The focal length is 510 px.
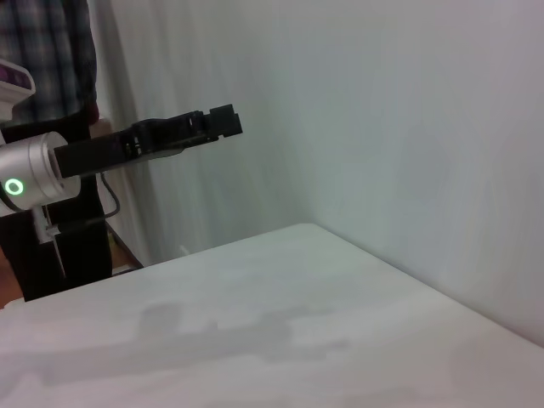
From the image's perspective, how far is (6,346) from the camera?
2.082ft

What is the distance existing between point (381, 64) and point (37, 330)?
538 mm

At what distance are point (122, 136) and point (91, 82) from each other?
4.392ft

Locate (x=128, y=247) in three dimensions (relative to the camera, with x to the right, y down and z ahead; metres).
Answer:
(-0.692, 0.198, 2.399)

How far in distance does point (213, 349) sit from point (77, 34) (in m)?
1.215

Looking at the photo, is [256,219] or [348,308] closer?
[348,308]

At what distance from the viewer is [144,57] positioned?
4.543ft

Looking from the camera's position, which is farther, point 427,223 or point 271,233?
point 271,233

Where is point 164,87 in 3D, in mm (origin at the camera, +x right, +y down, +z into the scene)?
(-289, -299, 1317)

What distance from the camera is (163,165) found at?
59.88 inches

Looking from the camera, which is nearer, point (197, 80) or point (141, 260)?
point (197, 80)

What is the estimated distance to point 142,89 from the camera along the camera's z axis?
1.490 metres

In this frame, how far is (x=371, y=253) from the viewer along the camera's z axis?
738 millimetres

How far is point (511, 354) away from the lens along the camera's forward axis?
0.517m

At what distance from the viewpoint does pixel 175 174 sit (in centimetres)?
144.3

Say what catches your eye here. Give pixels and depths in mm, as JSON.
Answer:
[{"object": "plaid shirt", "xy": [48, 42], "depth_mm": 1389}]

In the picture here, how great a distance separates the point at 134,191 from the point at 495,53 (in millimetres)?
1655

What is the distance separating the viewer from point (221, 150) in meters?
1.103
